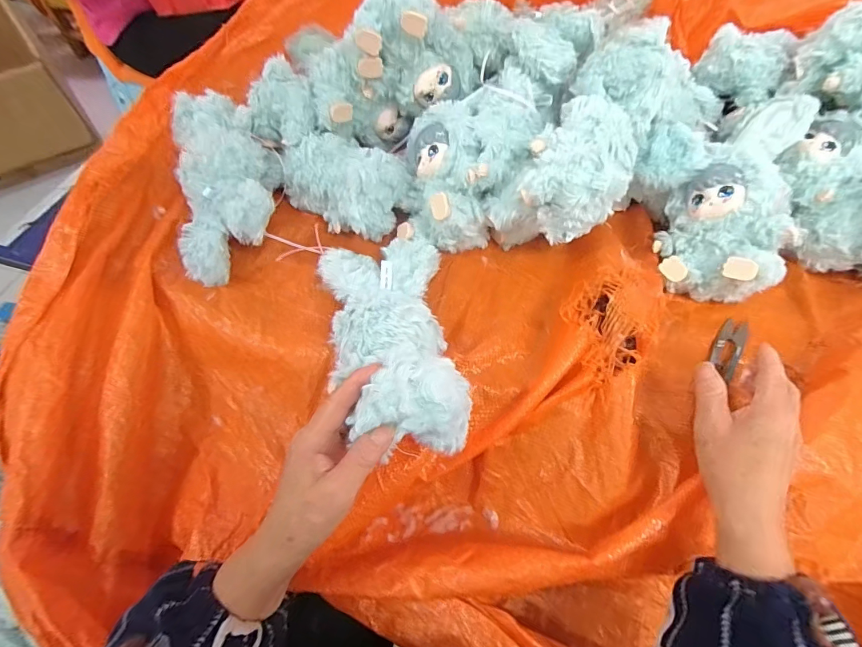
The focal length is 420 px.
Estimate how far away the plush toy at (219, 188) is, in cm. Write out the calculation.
Opposite edges: (209, 90), (220, 286)
Actual size ≈ 21.1 cm
Size in the image = √((220 - 209)² + (286 - 90)²) = 196 px
Distance from the camera = focal length · actual size / size in the image = 420 · 21.1 / 196 = 45.2 cm
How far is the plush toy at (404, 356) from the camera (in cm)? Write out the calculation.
Opposite edges: (401, 238), (433, 451)
Actual size ≈ 18.9 cm
Size in the image = √((433 - 401)² + (451 - 238)²) = 215 px
Distance from the camera = focal length · actual size / size in the image = 420 · 18.9 / 215 = 36.9 cm
